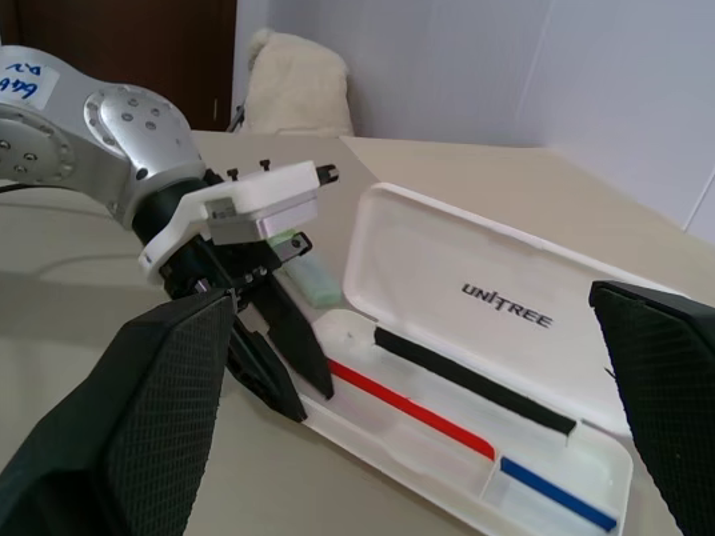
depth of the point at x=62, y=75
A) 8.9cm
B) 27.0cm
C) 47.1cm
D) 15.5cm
B
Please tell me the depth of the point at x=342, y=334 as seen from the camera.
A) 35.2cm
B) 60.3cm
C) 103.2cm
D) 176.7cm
A
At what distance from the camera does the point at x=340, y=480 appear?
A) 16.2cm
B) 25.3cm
B
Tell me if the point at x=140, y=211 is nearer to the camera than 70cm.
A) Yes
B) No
A
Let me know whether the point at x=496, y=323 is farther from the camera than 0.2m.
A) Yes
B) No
A
